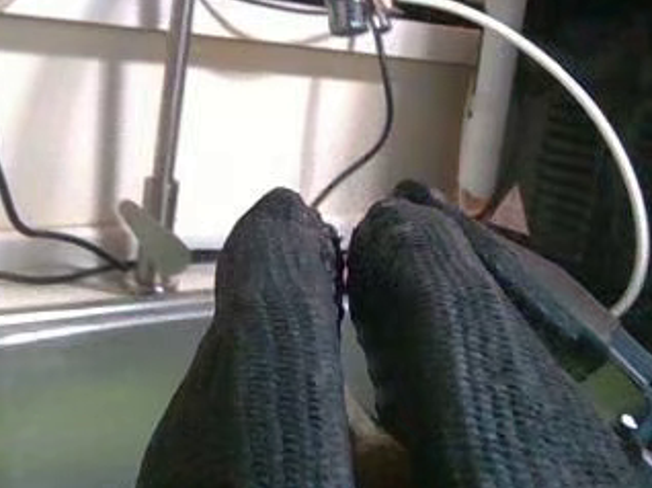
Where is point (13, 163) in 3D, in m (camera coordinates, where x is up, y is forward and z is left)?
(0.062, 0.623, 0.242)

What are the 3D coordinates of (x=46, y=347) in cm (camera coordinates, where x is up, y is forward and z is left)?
(-7.2, 56.4, 19.3)

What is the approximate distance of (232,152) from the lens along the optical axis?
75.0 centimetres

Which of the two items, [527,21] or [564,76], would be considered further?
[527,21]

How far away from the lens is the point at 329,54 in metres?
0.791

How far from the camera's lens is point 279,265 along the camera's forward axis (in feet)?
0.262

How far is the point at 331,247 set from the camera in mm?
93

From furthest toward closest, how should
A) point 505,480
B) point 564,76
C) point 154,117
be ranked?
1. point 154,117
2. point 564,76
3. point 505,480

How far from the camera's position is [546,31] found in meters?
0.718

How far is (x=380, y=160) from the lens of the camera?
86.9 cm

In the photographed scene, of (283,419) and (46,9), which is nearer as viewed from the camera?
(283,419)

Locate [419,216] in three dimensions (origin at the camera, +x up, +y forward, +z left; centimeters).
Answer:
(0.3, 9.2, -1.0)

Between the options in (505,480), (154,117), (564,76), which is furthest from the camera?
(154,117)

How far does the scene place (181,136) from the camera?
2.326 feet

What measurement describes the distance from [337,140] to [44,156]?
305 millimetres

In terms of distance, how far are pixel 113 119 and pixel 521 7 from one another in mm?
375

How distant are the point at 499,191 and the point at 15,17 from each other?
1.483 ft

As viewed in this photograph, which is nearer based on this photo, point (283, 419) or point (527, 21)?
point (283, 419)

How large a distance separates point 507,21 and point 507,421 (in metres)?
0.733

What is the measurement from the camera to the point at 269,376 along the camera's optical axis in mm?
64

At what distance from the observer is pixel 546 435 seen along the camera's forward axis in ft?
0.205

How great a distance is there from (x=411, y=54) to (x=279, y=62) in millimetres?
143

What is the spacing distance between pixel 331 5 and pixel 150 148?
276 mm
